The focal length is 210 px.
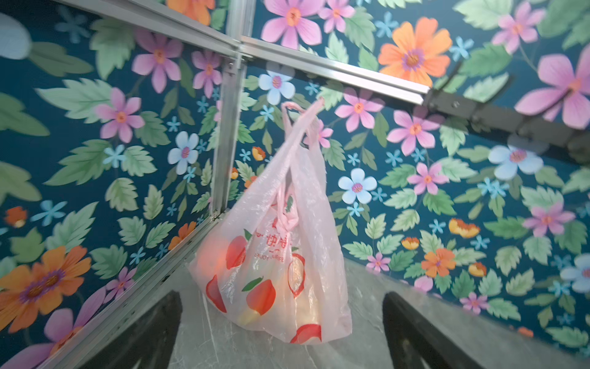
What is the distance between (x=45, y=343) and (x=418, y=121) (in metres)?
0.709

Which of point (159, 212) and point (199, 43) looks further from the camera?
point (159, 212)

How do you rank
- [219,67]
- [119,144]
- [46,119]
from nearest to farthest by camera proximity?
1. [46,119]
2. [119,144]
3. [219,67]

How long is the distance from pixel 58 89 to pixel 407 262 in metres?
0.707

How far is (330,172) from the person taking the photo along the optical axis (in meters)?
0.516

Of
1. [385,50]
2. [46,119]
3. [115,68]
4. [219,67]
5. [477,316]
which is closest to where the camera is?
[46,119]

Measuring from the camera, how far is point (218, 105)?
496 mm

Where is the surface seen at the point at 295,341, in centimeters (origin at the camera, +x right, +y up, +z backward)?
(1.9, -22.6, -32.1)

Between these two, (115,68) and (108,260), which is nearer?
(115,68)

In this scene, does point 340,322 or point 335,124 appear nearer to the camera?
point 340,322

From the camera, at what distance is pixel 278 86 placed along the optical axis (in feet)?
1.570

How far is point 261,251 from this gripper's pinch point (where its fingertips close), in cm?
24.4

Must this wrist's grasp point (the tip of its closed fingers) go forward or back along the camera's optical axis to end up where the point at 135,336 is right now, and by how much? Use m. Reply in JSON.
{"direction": "back", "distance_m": 0.025}

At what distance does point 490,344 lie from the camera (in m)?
0.440

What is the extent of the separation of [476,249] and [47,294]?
0.793 meters

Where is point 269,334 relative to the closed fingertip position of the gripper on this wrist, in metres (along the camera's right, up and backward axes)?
(-0.022, -0.183, -0.254)

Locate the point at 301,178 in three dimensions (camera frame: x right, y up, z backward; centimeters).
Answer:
(3.0, 1.2, -34.3)

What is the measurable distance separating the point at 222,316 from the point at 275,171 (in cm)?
25.0

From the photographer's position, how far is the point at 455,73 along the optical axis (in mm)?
377

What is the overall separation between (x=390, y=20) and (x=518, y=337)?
70.9cm

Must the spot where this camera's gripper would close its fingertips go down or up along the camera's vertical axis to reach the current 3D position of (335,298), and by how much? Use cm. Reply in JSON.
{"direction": "down", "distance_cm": 11.2}

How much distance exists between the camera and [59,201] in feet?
0.828

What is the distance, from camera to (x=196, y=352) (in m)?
0.302

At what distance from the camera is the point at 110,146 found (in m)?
0.289

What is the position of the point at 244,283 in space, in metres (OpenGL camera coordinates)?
(-0.061, -0.143, -0.327)

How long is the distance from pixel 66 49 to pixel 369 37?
45.0 centimetres

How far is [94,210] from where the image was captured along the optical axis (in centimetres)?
29.6
